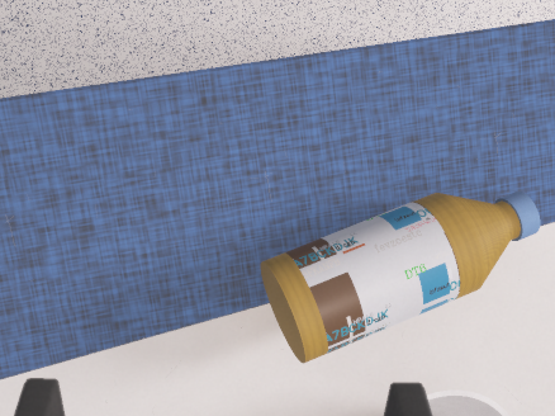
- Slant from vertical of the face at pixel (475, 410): 33°
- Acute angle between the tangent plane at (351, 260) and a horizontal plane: 42°
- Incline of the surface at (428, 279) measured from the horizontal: 7°
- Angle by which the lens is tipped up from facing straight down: 17°
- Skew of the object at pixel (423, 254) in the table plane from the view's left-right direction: 19°
